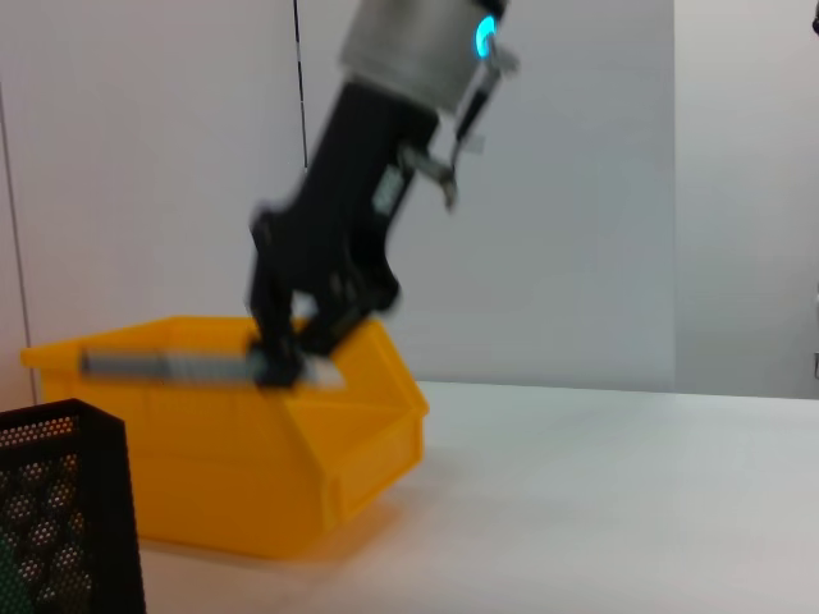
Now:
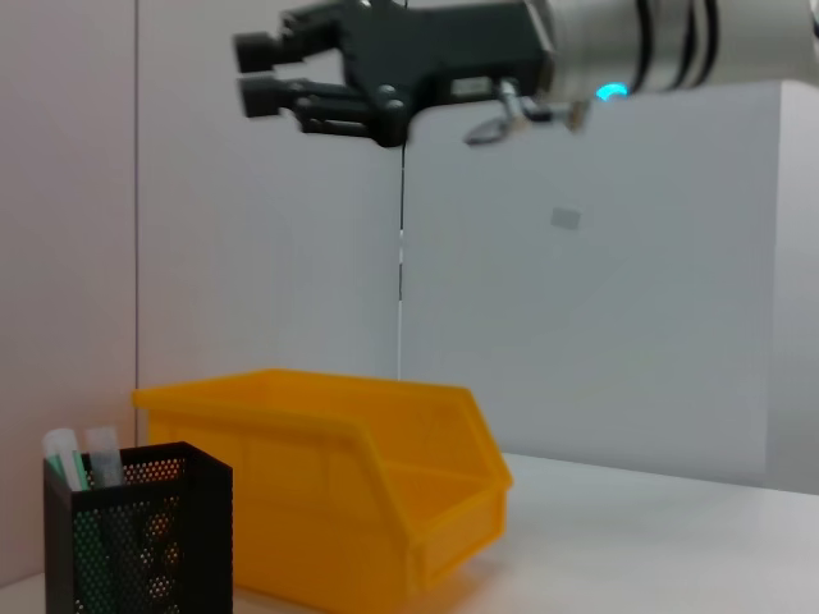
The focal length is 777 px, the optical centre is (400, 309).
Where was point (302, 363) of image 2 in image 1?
[209, 308]
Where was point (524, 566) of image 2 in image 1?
[443, 488]
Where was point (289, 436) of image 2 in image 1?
[192, 383]
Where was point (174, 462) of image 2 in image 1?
[67, 420]
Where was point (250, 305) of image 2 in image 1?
[145, 251]
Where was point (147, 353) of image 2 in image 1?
[35, 309]
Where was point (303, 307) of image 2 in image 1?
[205, 250]
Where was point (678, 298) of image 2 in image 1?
[582, 216]
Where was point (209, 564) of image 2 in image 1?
[112, 521]
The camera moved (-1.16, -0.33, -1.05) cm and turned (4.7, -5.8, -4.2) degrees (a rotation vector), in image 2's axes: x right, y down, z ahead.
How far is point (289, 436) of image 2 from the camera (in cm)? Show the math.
In image 1: (192, 383)
Lens distortion: small
Without the rotation = (192, 383) rotated by (-4.7, 5.8, 4.2) degrees = (266, 433)
Shift in x = 266 - 289 = -23 px
Pixels from centre = 266 - 400 = -134 px
Depth = (focal length * move right - pixels from centre * move ahead) / shift = (777 * (-1.16) - (-134) * (-1.05)) / (-23) = (-901.32 - 140.7) / (-23) = -1042.02 / (-23) = 45.3 cm
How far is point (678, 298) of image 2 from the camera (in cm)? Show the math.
In image 1: (582, 216)
Lens distortion: small
Without the rotation = (582, 216) rotated by (-4.7, 5.8, 4.2) degrees = (670, 295)
Shift in x = 670 - 678 = -8 px, too small to triangulate
Depth: about 78.5 cm
